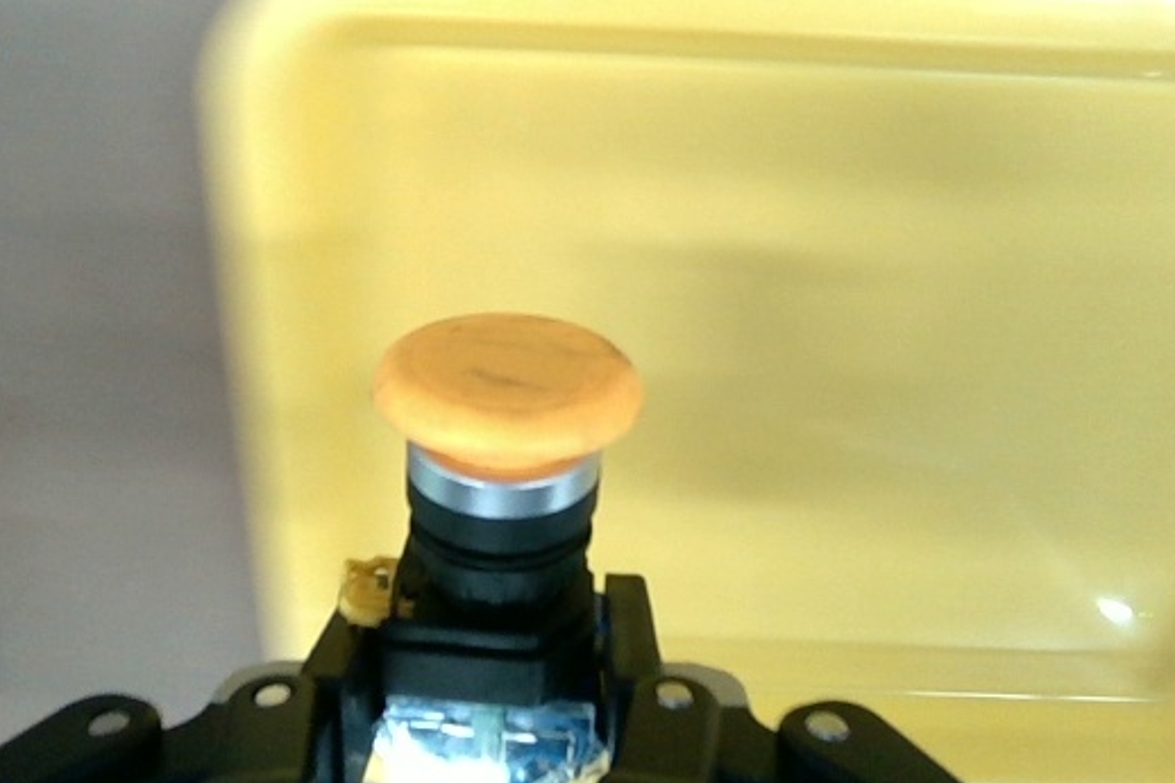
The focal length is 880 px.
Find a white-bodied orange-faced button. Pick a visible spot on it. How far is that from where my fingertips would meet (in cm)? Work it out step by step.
Where the fingertips would meet: pixel (503, 627), depth ≈ 16.4 cm
White-bodied orange-faced button: pixel (506, 396), depth ≈ 12.6 cm
Ahead = object depth − fingertip depth = 12.6 − 16.4 = -3.8 cm
Right of the fingertips ≈ 0.3 cm
Down from the fingertips ≈ -4.7 cm
Distance = √(ahead² + right² + down²) = √((-3.8)² + 0.3² + (-4.7)²) = 6.1 cm
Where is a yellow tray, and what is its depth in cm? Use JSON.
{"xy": [926, 246], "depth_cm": 24.3}
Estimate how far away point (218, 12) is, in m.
0.223
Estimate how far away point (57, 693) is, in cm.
31.5
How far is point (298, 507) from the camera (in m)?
0.255
